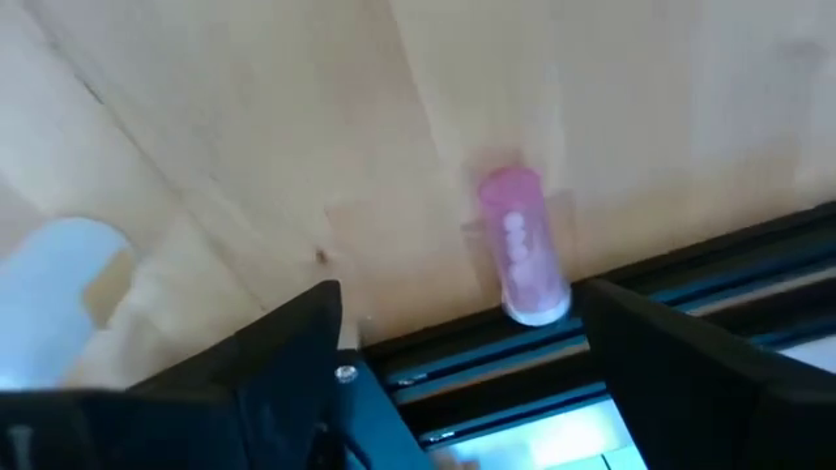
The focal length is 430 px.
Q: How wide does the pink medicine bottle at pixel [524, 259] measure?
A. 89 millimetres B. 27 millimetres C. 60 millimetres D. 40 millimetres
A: B
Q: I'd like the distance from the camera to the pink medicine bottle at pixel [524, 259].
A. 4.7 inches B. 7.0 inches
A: B
